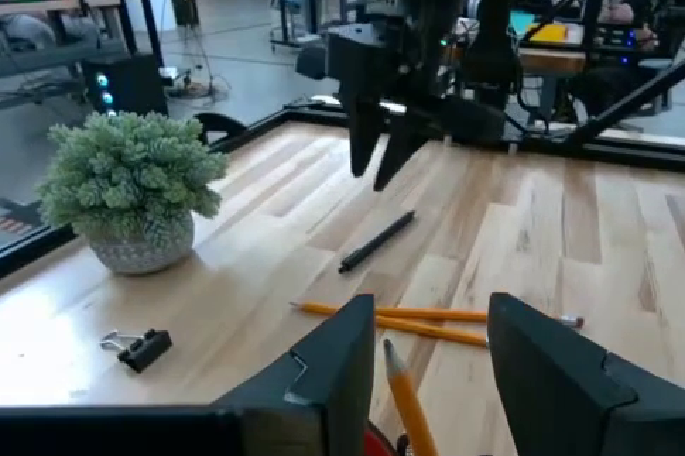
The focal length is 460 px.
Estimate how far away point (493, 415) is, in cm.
31.0
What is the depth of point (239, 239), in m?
0.499
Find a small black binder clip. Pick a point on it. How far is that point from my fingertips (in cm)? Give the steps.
Where the fingertips would meet: at (440, 318), depth ≈ 11.0 cm
Small black binder clip: at (149, 346), depth ≈ 34.2 cm
Ahead = object depth - fingertip depth = 34.2 - 11.0 = 23.2 cm
Right of the fingertips ≈ -19.8 cm
Down from the fingertips ≈ 6.3 cm
Straight-line distance = sqrt(ahead^2 + right^2 + down^2) = sqrt(23.2^2 + (-19.8)^2 + 6.3^2) = 31.1 cm
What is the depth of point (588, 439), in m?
0.061
